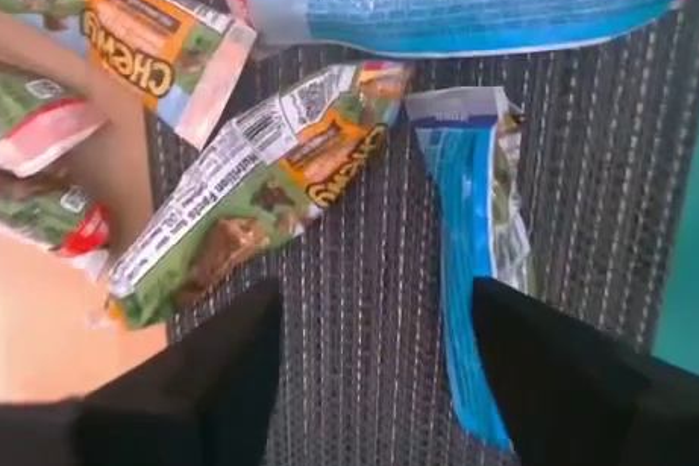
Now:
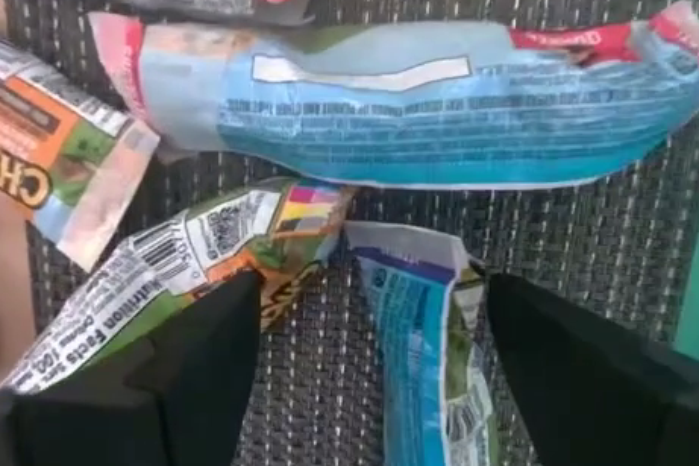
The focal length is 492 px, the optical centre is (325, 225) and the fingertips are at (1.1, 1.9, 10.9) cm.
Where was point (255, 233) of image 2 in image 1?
[340, 91]
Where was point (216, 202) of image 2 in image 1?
[304, 80]
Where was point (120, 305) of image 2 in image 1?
[226, 174]
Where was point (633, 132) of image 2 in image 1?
out of view
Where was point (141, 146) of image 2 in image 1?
[243, 40]
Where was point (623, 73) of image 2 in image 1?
out of view
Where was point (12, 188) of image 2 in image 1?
[143, 81]
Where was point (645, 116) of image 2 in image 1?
out of view
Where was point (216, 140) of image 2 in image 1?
[303, 29]
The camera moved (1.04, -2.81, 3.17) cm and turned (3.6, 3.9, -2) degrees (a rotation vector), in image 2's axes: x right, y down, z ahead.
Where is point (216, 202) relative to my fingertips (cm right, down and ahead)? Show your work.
Same point in image 1: (304, 80)
Lens distortion: small
Corrected for the turn = (304, 80) rotated by (-3.6, -3.9, 2) degrees = (275, 111)
Shift in y = 111 − 202 = -91 px
Pixels from centre = 111 − 225 = -114 px
Depth = (focal length × move down − pixels from centre × move ahead) / shift = (492 × (-2.81) − (-114) × 3.17) / (-91) = (-1382.52 − (-361.38)) / (-91) = -1021.14 / (-91) = 11.2 cm
Right of the camera = (x − centre x) × depth / focal length = (216 − 325) × 11.2 / 492 = -2.5 cm
Down from the camera = (y − centre y) × depth / focal length = (202 − 225) × 11.2 / 492 = -0.5 cm
Offset = (right, down, depth) − fingertips = (-2.5, -0.5, 11.2) − (1.1, 1.9, 10.9) = (-3.6, -2.4, 0.3) cm
Between the fingers? no
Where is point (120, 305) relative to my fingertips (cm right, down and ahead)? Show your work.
Same point in image 1: (226, 174)
Lens distortion: small
Corrected for the turn = (226, 174) rotated by (-3.6, -3.9, 2) degrees = (193, 200)
Shift in y = 200 − 305 = -105 px
Pixels from centre = 200 − 225 = -25 px
Depth = (focal length × move down − pixels from centre × move ahead) / shift = (492 × (-2.81) − (-25) × 3.17) / (-105) = (-1382.52 − (-79.25)) / (-105) = -1303.27 / (-105) = 12.4 cm
Right of the camera = (x − centre x) × depth / focal length = (120 − 325) × 12.4 / 492 = -5.2 cm
Down from the camera = (y − centre y) × depth / focal length = (305 − 225) × 12.4 / 492 = 2.0 cm
Offset = (right, down, depth) − fingertips = (-5.2, 2.0, 12.4) − (1.1, 1.9, 10.9) = (-6.3, 0.1, 1.5) cm
Between the fingers? no
